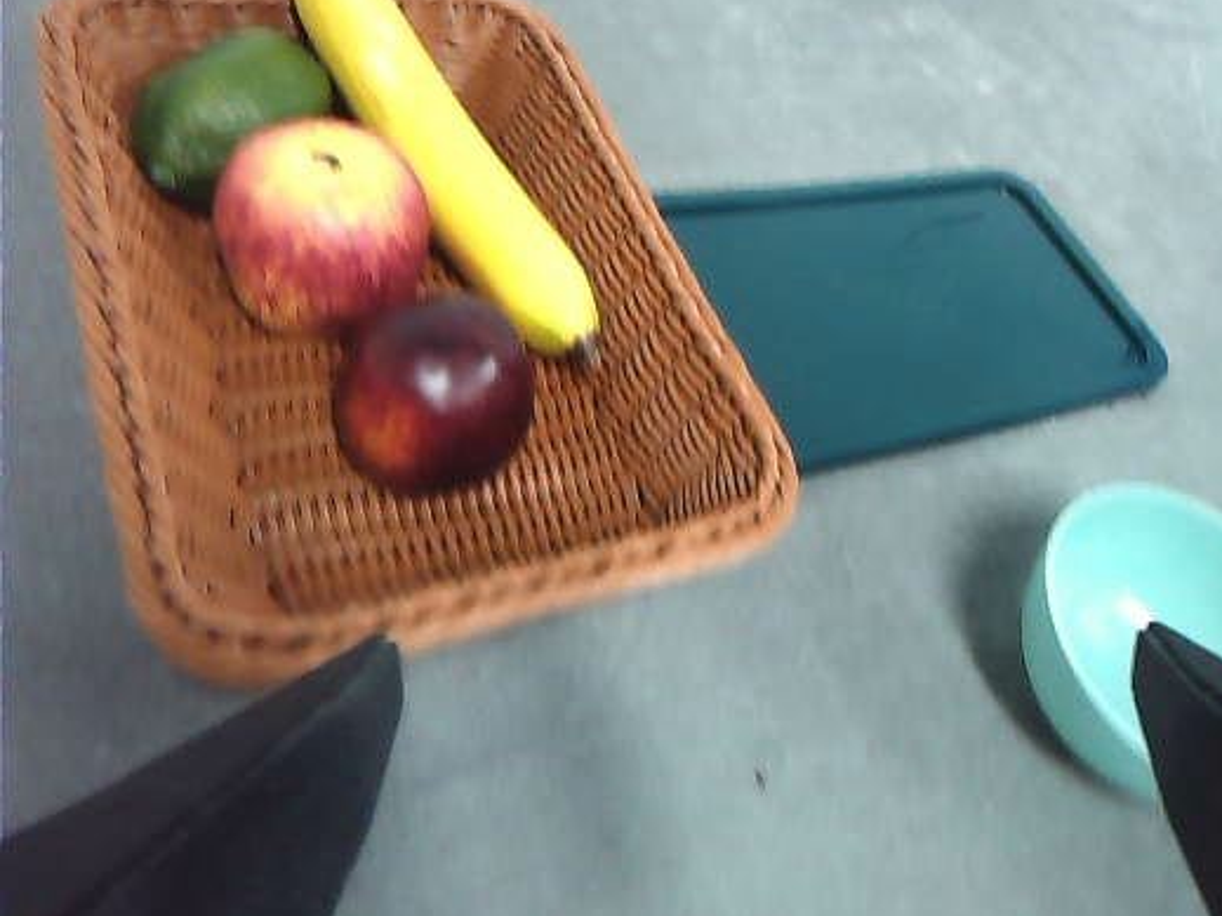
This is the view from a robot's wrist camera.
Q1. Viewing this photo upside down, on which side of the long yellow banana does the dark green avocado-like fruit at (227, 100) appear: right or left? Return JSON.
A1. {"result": "right"}

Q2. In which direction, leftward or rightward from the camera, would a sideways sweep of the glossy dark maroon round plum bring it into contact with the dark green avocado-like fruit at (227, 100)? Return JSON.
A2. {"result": "leftward"}

